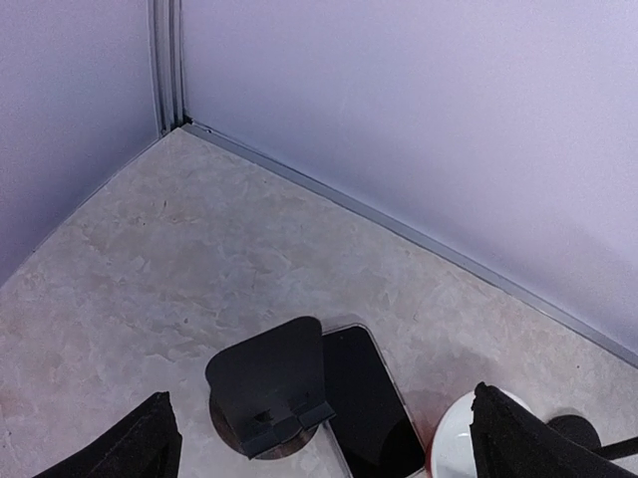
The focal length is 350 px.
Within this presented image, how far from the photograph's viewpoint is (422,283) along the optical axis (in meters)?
0.377

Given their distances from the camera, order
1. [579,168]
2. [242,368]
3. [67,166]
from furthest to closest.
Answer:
[67,166], [579,168], [242,368]

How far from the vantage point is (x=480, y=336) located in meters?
0.349

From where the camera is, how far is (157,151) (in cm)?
42.0

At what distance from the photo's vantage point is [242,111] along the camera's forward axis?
1.431 feet

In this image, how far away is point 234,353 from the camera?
160mm

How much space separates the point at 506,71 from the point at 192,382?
387 mm

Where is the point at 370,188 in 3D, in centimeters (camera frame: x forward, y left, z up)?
(43.2, -6.2, 6.3)

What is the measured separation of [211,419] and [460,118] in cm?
35.6

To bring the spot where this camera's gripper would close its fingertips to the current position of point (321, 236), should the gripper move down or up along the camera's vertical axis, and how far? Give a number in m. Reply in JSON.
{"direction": "up", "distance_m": 0.054}

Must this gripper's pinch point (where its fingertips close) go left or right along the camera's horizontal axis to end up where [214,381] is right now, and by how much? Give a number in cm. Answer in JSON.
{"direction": "left", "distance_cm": 5.4}

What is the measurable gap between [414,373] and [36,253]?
0.417 m

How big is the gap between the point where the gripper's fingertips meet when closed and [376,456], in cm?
20.8

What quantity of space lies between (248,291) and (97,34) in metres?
0.332

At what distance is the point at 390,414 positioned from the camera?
0.273 m

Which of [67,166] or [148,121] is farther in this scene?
[148,121]

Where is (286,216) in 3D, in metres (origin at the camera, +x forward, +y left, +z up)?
(0.396, 0.038, 0.026)

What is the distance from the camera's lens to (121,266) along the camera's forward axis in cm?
31.6

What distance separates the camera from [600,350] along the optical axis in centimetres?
36.6

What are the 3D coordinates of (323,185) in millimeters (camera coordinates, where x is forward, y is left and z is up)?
(452, -4, 70)

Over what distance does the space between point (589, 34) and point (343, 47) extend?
0.236 m

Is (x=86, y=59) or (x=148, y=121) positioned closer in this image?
(x=86, y=59)

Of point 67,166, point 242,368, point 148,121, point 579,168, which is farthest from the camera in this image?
point 148,121

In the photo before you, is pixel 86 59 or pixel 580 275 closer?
pixel 86 59

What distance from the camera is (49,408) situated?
0.218 m

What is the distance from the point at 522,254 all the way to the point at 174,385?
15.99 inches

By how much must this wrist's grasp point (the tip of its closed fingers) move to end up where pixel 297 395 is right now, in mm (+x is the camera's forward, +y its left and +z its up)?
(115, 16, -49)
